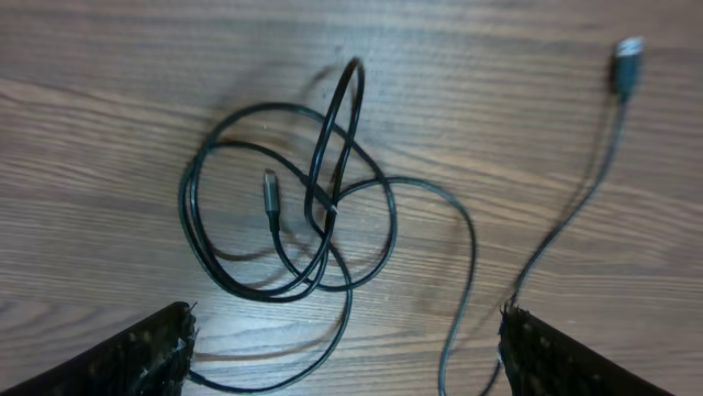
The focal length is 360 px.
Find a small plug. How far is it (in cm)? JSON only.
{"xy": [631, 47], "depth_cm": 27.9}
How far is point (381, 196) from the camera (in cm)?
28.5
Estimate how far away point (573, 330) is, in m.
0.36
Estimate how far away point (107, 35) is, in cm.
22.6
